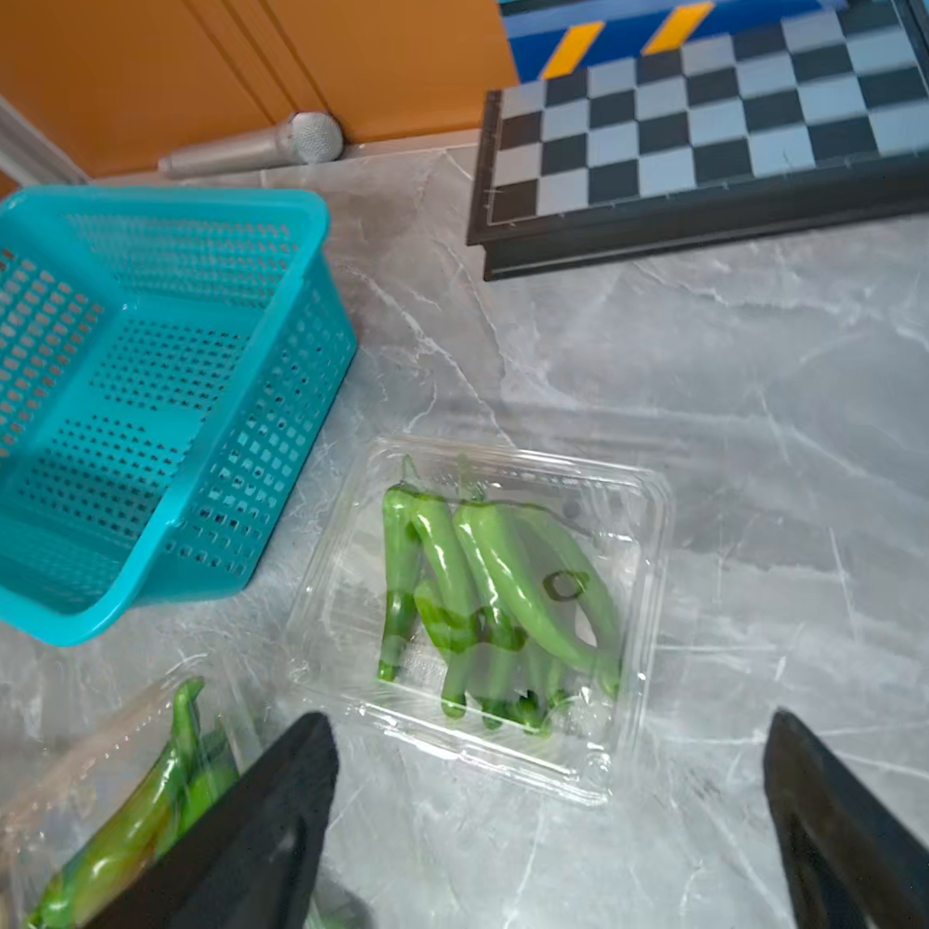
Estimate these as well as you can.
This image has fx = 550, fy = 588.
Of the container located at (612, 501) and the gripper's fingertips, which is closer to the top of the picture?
The container located at (612, 501)

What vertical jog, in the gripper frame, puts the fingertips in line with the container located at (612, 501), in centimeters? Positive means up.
-9.0

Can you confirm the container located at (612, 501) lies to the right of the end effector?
Yes

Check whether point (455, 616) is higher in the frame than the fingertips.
Yes

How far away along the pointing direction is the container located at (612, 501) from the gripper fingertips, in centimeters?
20.8

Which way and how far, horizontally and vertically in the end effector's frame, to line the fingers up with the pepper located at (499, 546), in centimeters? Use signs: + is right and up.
-2.4, -7.4

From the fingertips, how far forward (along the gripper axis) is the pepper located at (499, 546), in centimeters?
14.8

